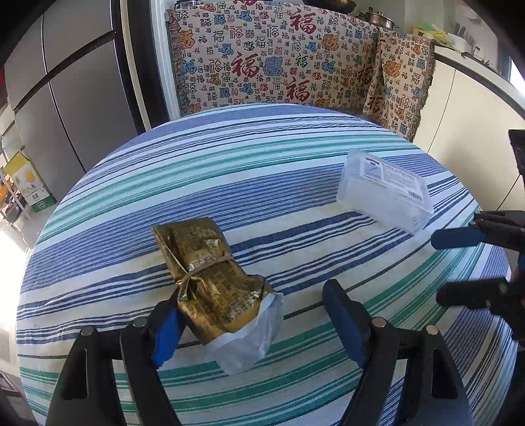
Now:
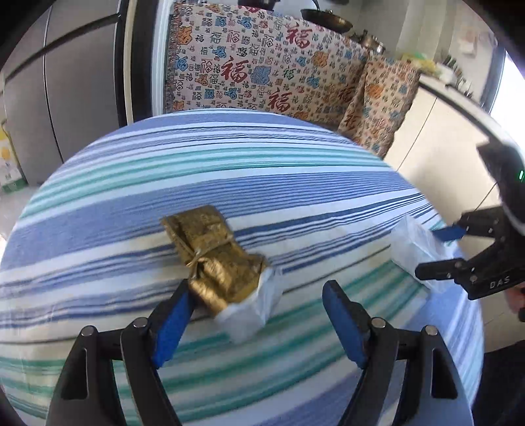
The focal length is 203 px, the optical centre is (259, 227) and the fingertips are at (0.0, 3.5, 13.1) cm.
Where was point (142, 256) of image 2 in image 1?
[140, 277]
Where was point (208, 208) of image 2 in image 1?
[205, 220]
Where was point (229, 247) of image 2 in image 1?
[227, 266]
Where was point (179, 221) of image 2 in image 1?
[173, 231]
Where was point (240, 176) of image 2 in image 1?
[245, 178]
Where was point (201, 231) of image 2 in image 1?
[197, 245]
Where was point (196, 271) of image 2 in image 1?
[186, 290]
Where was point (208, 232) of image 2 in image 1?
[203, 247]
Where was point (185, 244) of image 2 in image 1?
[177, 259]
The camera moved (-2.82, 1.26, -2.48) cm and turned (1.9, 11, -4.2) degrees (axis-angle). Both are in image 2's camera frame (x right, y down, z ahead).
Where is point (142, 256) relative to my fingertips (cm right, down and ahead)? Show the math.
Match in image 1: (140, 277)
Lens distortion: too large to triangulate
Depth by eye ≈ 13.7 cm
Right of the camera ≈ -9.0 cm
Down from the camera ≈ 2.2 cm
Offset = (right, down, depth) - fingertips = (-9.0, 2.2, 13.7) - (0.0, 3.5, 13.1) = (-9.0, -1.3, 0.6) cm
Would closing now pinch that exact spot? no
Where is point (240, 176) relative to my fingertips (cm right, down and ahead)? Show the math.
Match in image 1: (245, 178)
Lens distortion: small
Corrected for the turn = (245, 178) rotated by (-1.9, -11, 4.2) degrees = (209, 181)
Shift in x = 209 - 240 = -31 px
Pixels from centre = 209 - 259 = -50 px
Depth = (focal length * move right - pixels from centre * move ahead) / shift = (203 * (-2.82) - (-50) * (-2.48)) / (-31) = (-572.46 - 124) / (-31) = -696.46 / (-31) = 22.5 cm
Right of the camera ≈ -2.2 cm
Down from the camera ≈ -5.9 cm
Offset = (right, down, depth) - fingertips = (-2.2, -5.9, 22.5) - (0.0, 3.5, 13.1) = (-2.2, -9.4, 9.4) cm
Would closing now pinch that exact spot? no
